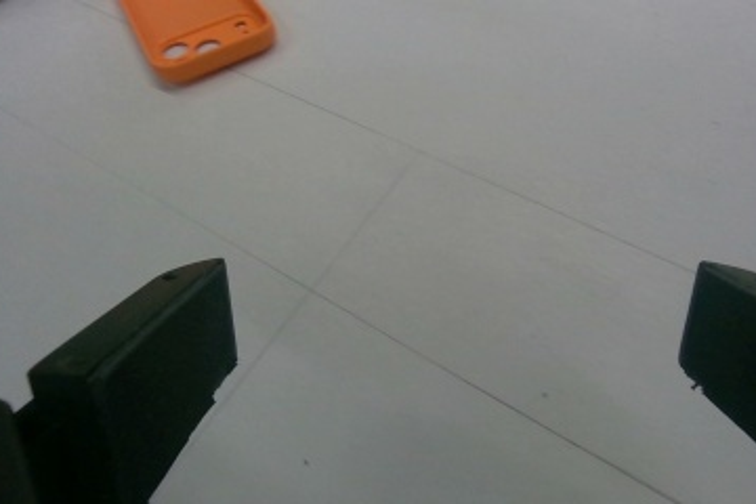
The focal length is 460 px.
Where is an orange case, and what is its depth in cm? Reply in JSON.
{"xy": [198, 36], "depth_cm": 28.8}
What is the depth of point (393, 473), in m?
0.16
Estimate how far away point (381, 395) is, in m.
0.18
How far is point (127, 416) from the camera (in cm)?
6.0
